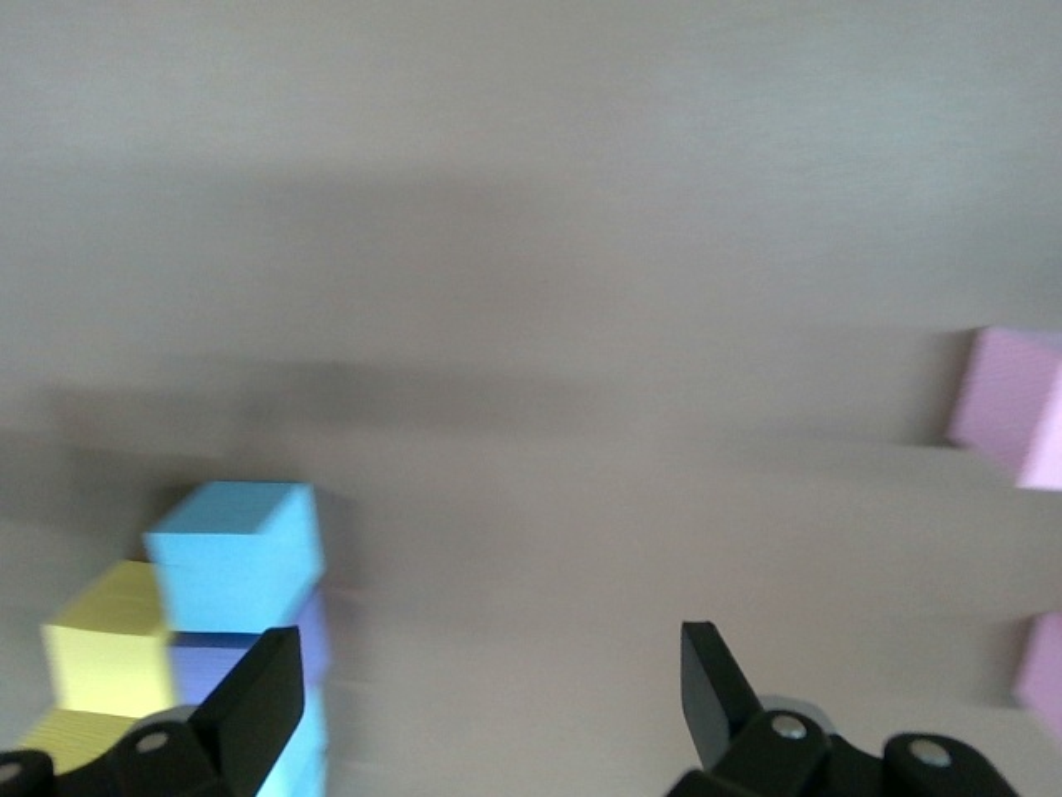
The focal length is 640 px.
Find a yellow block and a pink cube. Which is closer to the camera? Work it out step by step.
Yellow block: at (105, 643), depth ≈ 34.7 cm
Pink cube: at (1008, 414), depth ≈ 30.4 cm
Comparison: 30.4 < 34.7
Closer: pink cube
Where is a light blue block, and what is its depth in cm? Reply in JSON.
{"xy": [304, 754], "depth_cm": 41.0}
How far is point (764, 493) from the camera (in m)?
0.36
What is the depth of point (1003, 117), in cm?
28.8
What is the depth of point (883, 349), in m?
0.33
